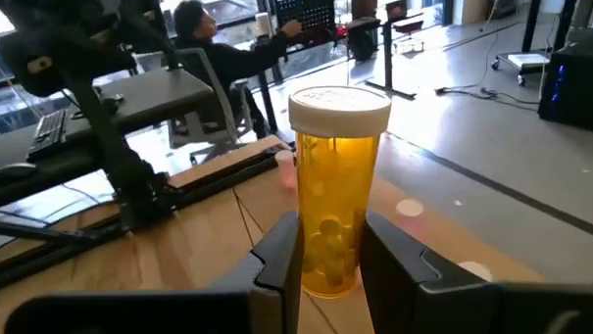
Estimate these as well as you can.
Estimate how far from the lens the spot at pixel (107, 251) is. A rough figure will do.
0.7 m
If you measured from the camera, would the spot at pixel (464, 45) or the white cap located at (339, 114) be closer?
The white cap located at (339, 114)
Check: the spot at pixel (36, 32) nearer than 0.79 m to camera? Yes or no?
Yes
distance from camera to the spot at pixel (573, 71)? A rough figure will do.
2.2 m
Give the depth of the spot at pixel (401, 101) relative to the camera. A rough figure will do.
3.1 m
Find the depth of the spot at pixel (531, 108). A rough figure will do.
2.6 m
